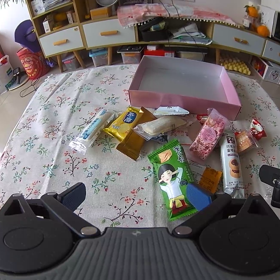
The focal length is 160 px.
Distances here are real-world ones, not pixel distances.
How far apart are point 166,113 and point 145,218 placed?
0.570 ft

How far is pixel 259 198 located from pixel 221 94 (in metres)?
0.373

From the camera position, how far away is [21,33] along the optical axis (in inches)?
31.69

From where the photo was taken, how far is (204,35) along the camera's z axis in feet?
2.908

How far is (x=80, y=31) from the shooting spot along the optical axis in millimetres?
886

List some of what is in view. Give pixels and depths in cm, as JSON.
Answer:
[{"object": "pink speckled bar", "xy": [207, 135], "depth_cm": 25.3}, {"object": "yellow packet", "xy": [125, 126], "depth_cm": 29.4}, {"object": "empty pink box", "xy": [182, 101], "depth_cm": 31.9}, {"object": "white chocolate-tart bar", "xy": [232, 166], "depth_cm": 22.7}, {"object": "floral tablecloth", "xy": [55, 138], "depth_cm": 31.4}, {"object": "green packet", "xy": [170, 172], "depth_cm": 21.5}]

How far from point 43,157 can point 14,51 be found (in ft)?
5.321

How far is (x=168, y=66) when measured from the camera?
0.447 metres

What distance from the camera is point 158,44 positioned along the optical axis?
99.8 cm

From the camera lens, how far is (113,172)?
0.264 m

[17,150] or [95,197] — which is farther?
[17,150]

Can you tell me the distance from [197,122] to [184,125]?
3.5 cm

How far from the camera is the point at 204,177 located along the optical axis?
0.777 ft

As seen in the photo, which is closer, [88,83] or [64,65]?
[88,83]

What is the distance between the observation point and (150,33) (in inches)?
35.42

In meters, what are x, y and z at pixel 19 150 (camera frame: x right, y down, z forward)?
(-0.288, 0.023, 0.303)

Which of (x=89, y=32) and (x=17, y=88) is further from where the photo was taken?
(x=17, y=88)

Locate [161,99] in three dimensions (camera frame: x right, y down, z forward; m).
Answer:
(0.046, -0.086, 0.326)
